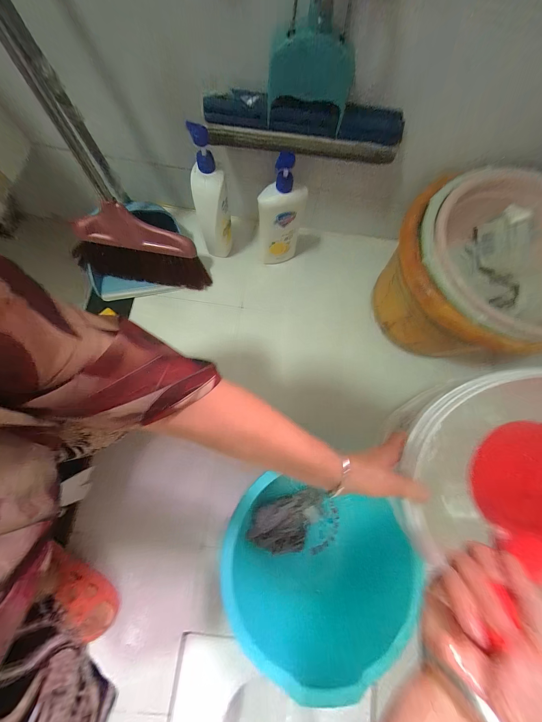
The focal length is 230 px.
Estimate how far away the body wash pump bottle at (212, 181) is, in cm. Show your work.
Edges: (199, 123), (218, 257)
Real size: about 33.5 cm
Apparent size = sqrt((218 - 199)^2 + (257 - 123)^2) = 135 px
Depth = focal length * real size / apparent size = 230 * 33.5 / 135 = 57.1 cm
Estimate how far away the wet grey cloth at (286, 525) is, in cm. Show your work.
Edges: (306, 487), (275, 554)
Real size: about 16.6 cm
Apparent size = sqrt((306 - 275)^2 + (554 - 487)^2) = 74 px
Depth = focal length * real size / apparent size = 230 * 16.6 / 74 = 51.6 cm
